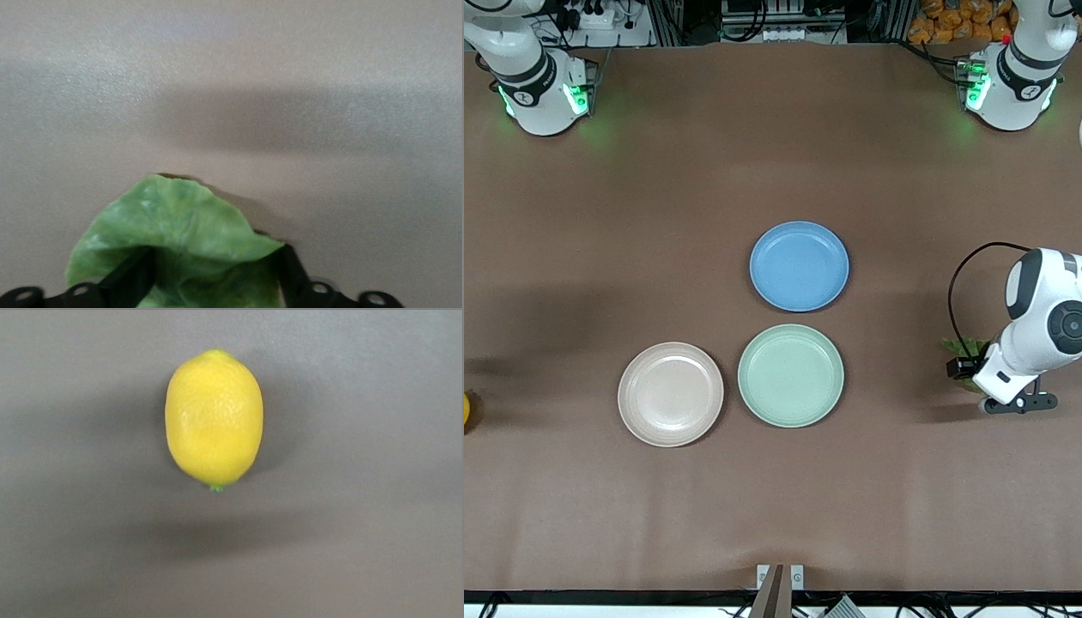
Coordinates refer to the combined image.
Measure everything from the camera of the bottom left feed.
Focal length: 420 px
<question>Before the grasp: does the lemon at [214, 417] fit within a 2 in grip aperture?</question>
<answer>No</answer>
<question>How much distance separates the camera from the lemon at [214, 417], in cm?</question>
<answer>25.2 cm</answer>
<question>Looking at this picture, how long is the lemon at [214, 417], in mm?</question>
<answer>91 mm</answer>
